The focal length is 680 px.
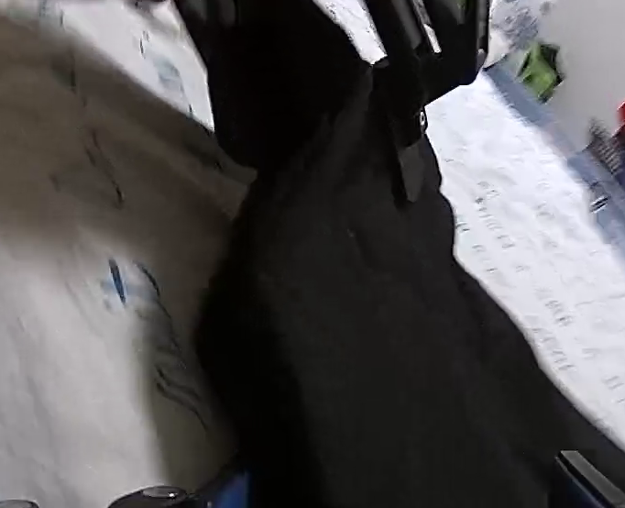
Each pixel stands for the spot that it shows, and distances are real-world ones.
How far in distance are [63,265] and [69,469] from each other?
0.202 ft

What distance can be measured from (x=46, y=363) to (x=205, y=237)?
9.0 cm

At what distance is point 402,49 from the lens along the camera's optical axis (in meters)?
0.244

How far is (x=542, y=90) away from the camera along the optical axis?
2.815m

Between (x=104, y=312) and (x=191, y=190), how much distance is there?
0.272ft

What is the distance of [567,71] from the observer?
2.974 metres

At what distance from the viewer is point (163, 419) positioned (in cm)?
16.8

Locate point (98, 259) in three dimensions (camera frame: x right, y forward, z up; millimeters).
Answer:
(-62, 192, -1)

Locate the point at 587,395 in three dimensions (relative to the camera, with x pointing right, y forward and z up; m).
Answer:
(0.174, 0.402, -0.090)

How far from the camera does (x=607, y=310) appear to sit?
59.9 centimetres

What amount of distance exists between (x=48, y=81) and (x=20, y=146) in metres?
0.045

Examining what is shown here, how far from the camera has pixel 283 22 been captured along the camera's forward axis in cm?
25.2

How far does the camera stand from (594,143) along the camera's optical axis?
2295 millimetres

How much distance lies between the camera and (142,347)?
7.11 inches
